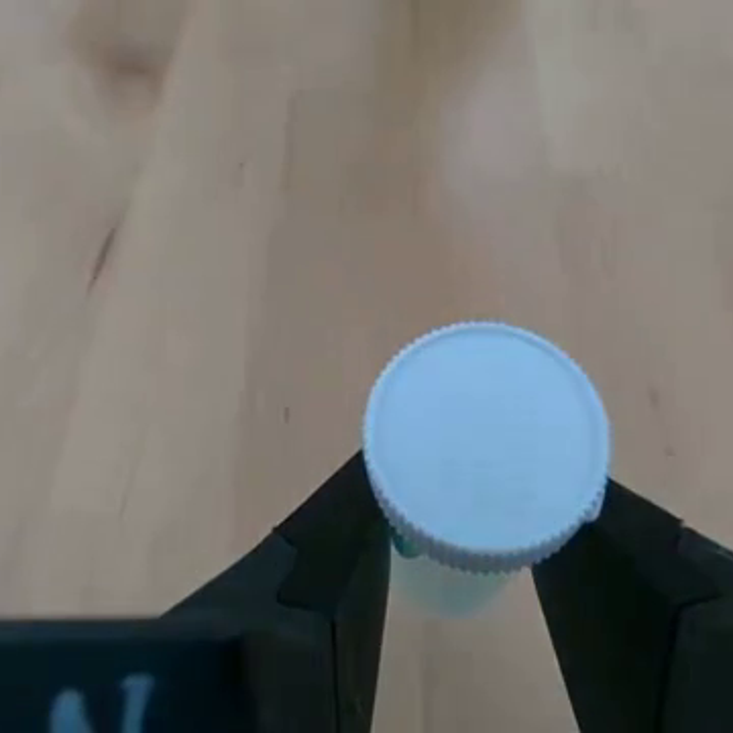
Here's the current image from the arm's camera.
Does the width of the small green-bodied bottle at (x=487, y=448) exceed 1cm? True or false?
True.
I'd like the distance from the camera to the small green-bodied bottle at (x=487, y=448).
Roughly 6.9cm.
